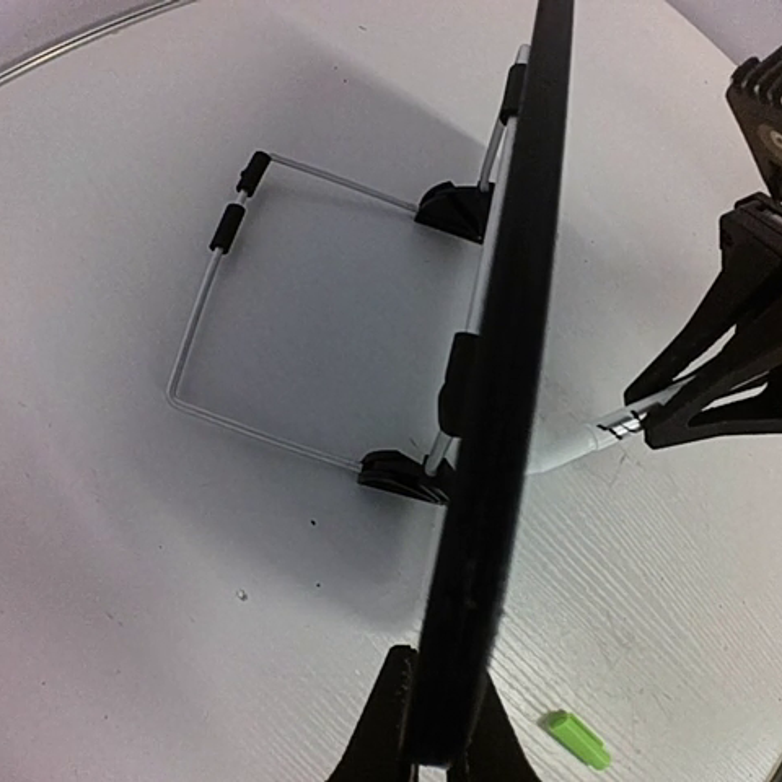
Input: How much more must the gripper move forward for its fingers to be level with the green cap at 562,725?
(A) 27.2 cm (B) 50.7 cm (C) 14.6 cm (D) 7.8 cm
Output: D
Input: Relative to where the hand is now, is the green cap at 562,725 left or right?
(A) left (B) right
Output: B
